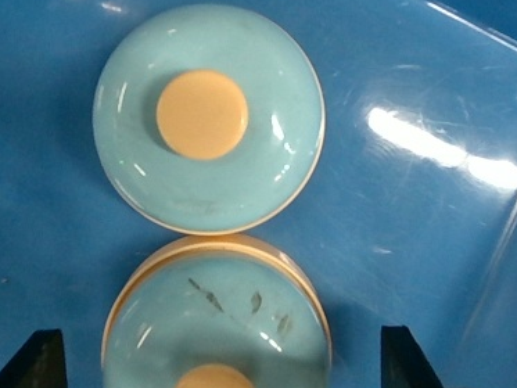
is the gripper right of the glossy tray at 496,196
No.
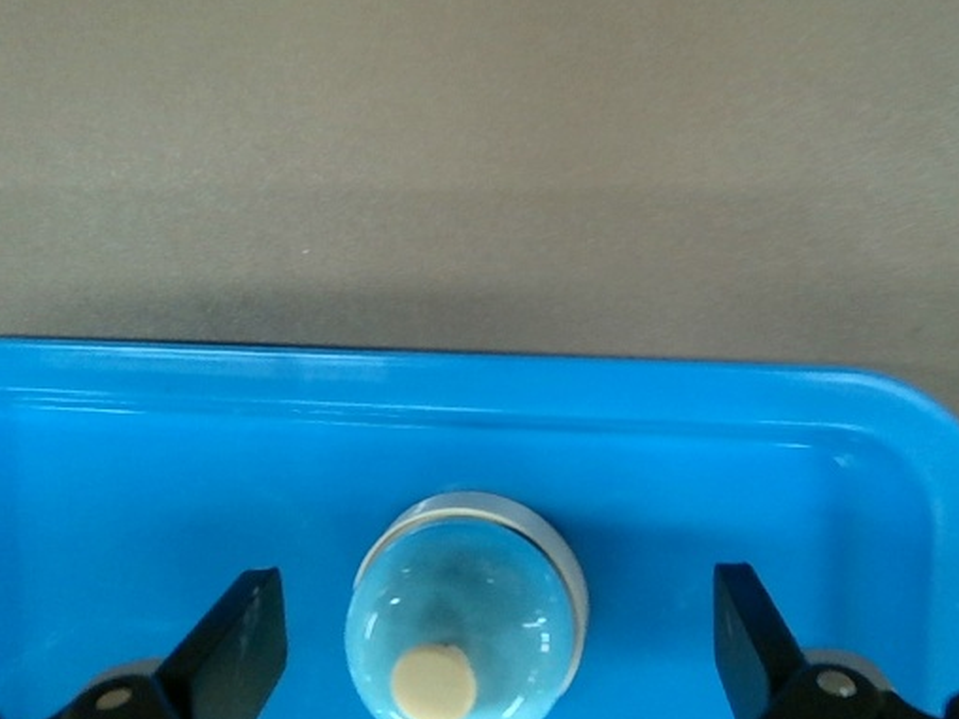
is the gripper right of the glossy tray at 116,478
Yes.
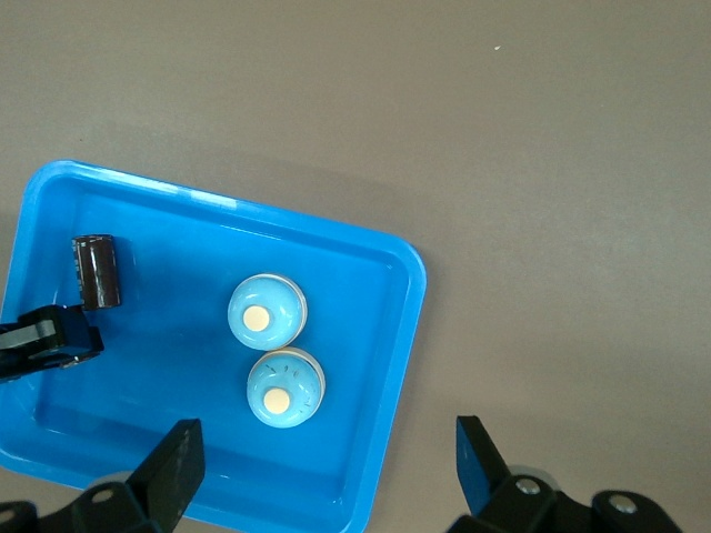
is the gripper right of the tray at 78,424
Yes.
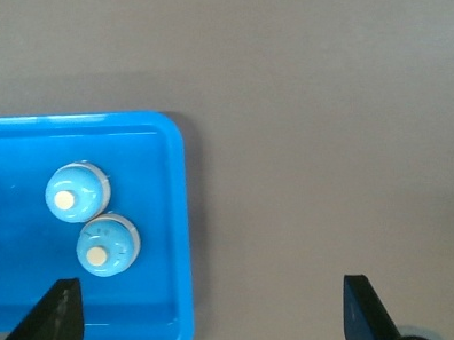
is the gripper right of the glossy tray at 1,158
Yes.
